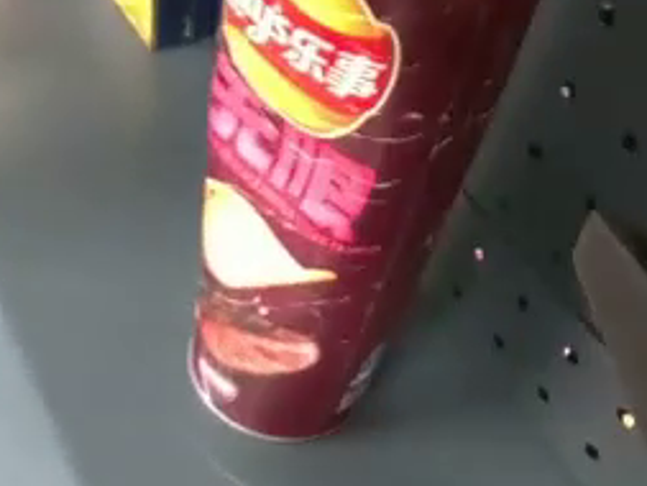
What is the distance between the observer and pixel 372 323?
0.248 metres

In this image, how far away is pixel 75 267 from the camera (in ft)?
1.083

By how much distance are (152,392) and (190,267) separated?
60 mm

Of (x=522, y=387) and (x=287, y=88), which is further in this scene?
(x=522, y=387)

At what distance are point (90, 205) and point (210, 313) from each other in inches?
4.44

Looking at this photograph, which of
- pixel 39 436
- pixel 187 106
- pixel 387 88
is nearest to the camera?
pixel 387 88

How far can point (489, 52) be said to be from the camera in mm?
179

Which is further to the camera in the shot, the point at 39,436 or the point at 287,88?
the point at 39,436

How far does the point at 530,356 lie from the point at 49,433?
17.4 cm

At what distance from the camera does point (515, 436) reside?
320 mm

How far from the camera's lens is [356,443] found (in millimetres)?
310

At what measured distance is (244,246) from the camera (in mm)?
230

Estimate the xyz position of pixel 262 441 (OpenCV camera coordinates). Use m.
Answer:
(-0.023, 0.073, 0.305)

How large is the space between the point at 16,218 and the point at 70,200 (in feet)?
0.081

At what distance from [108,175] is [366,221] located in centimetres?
18.9

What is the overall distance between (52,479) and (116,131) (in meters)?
0.168

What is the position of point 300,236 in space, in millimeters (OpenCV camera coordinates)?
(-7, -2, 217)

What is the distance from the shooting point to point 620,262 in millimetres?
117

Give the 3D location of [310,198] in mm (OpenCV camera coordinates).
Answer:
(-4, -11, 207)

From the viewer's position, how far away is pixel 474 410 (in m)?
0.324

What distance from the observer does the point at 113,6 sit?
435 mm

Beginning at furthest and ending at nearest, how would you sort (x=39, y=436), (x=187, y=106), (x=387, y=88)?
(x=187, y=106), (x=39, y=436), (x=387, y=88)

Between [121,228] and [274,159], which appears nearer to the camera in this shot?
[274,159]
